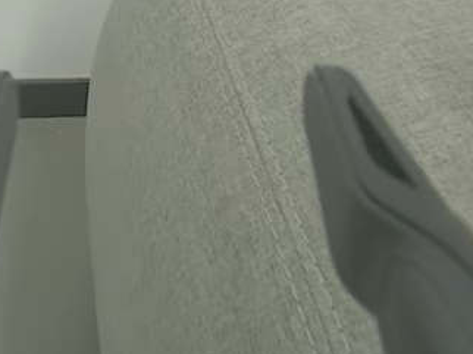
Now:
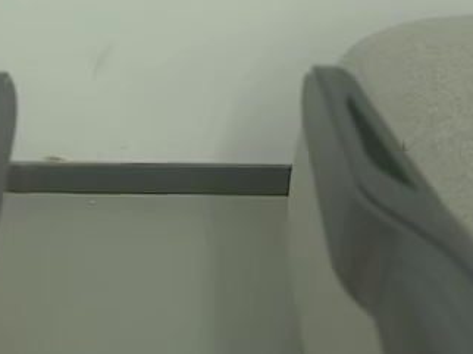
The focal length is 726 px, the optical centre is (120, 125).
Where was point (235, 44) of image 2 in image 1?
out of view
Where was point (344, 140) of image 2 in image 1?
on the gripper
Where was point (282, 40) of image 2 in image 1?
out of view
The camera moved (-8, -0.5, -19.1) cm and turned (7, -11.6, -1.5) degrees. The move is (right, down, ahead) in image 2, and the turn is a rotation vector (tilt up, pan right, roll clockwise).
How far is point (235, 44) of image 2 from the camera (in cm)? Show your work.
Match in image 1: out of view, so can't triangulate
Depth by eye ≈ 83.9 cm
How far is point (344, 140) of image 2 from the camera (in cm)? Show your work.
Match in image 1: it moves with the camera, so can't triangulate
Depth by eye ≈ 9.4 cm
